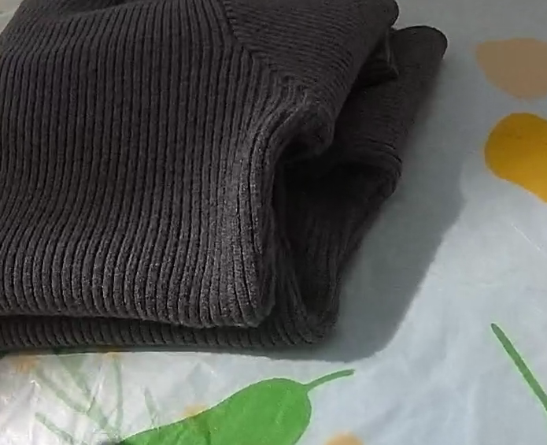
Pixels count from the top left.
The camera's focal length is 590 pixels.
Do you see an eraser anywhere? Nope
Let me know the depth of the sweater at (141, 164). (in centimetres) 22.4 centimetres
